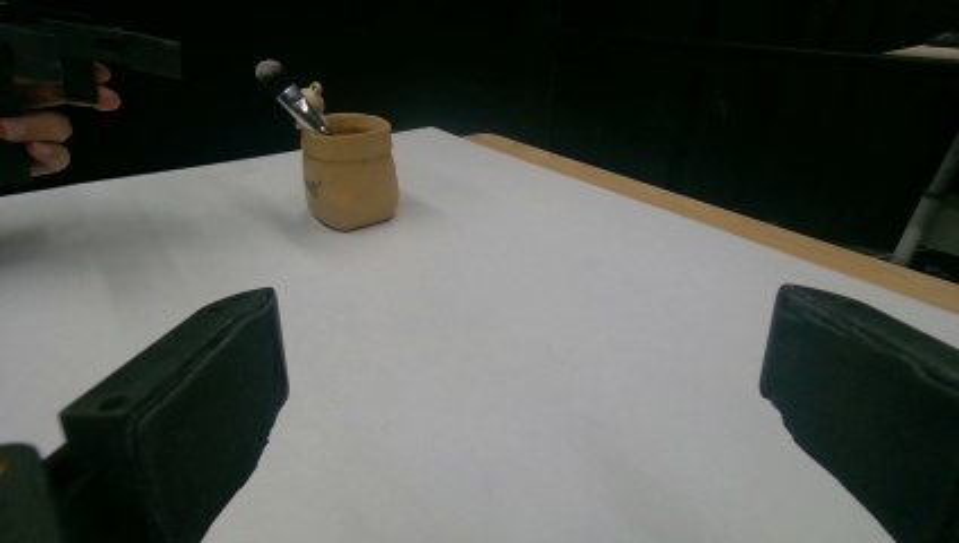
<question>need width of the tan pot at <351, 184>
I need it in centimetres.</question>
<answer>7.1 centimetres</answer>
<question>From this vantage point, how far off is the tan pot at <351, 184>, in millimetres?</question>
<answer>381 millimetres</answer>
